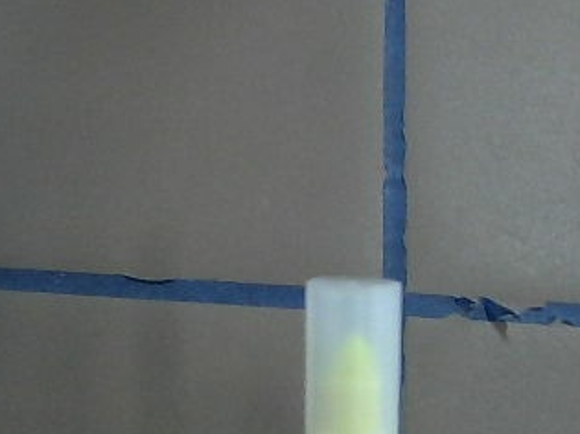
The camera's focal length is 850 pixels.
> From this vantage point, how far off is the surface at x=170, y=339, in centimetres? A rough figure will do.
33
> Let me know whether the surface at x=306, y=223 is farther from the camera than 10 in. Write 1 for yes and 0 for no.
1
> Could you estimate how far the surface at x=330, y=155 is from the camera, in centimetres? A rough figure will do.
37
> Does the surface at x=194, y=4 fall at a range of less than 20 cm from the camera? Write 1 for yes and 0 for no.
0
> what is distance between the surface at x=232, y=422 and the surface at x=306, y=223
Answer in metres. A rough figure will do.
0.09
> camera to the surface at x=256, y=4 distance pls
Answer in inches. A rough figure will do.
16
